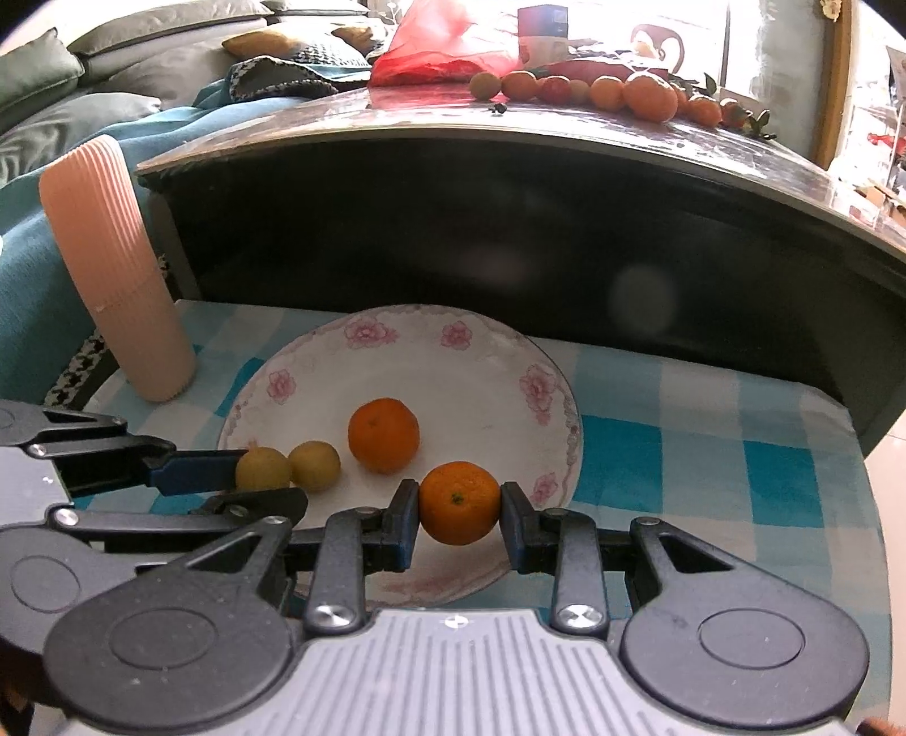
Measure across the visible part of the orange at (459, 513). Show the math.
True size ≈ 2.8 cm
Edge pixels: (459, 461), (459, 545)
Size in pixels = 545 − 461 = 84 px
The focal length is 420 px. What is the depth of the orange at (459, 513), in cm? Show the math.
Depth = focal length × true size ÷ size in pixels = 420 × 2.8 ÷ 84 = 14.0 cm
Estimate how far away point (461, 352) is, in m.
0.250
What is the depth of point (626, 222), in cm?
19.2
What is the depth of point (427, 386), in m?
0.243
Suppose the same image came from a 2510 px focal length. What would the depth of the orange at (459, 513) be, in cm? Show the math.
Depth = focal length × true size ÷ size in pixels = 2510 × 2.8 ÷ 84 = 83.7 cm
